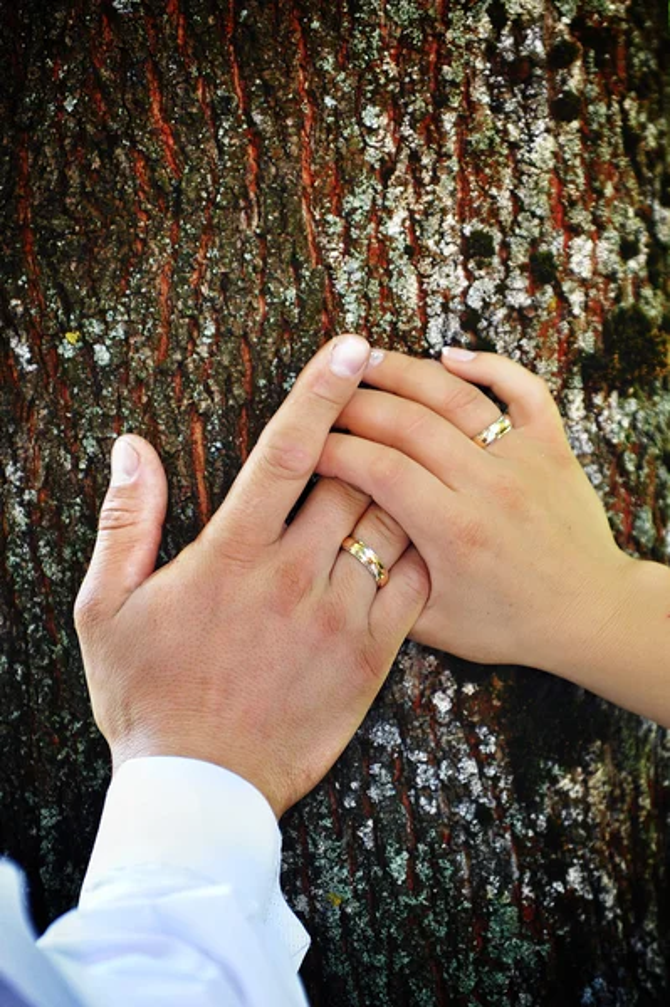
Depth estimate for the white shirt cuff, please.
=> around 36.3 cm
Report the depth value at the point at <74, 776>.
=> around 45.6 cm
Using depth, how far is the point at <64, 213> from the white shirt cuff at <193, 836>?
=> around 27.4 cm
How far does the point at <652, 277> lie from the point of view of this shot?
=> around 44.6 cm
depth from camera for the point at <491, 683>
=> around 44.1 cm
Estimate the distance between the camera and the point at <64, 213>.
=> around 42.7 cm
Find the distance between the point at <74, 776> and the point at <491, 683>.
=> around 20.3 cm
